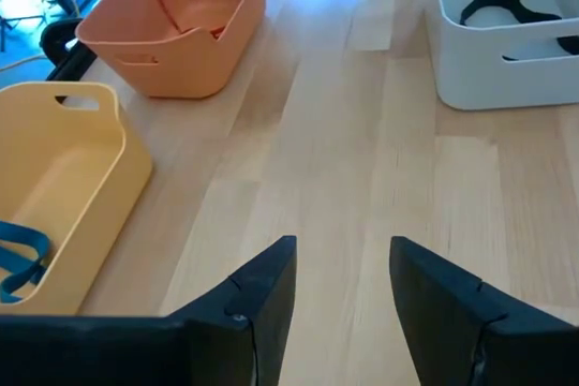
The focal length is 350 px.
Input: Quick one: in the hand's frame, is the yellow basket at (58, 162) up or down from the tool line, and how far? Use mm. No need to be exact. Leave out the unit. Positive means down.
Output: 31
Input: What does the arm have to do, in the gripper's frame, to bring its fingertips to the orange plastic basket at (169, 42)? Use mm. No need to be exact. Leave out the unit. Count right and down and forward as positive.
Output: [-129, -79, 226]
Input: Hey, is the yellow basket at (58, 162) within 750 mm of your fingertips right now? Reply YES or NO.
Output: YES
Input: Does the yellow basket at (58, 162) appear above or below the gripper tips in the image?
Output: above
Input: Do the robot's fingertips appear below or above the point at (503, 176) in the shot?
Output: below
